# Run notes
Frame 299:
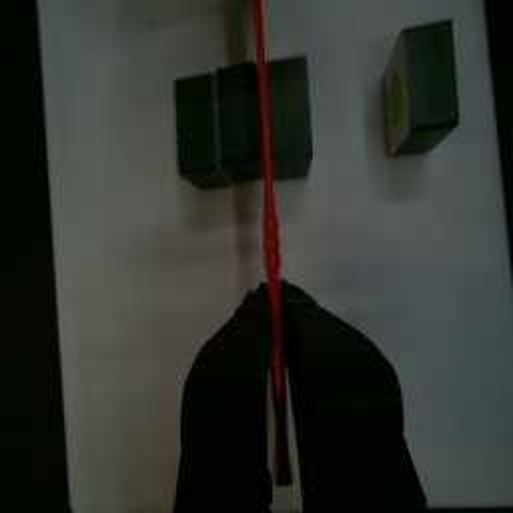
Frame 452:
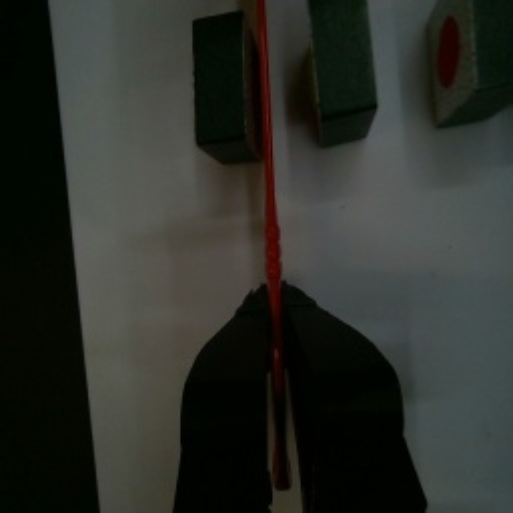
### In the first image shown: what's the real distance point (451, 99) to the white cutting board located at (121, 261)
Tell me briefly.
~19.4 centimeters

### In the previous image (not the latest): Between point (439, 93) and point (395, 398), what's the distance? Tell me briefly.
Estimated: 11.6 centimeters.

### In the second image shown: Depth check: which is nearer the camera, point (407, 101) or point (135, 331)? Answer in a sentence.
Point (407, 101) is in front.

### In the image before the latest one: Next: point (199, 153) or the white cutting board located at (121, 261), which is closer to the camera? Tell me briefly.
Should be point (199, 153).

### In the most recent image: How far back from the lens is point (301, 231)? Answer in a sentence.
I'd say 14.1 centimeters.

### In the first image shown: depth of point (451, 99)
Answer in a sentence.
The depth is 13.8 centimeters.

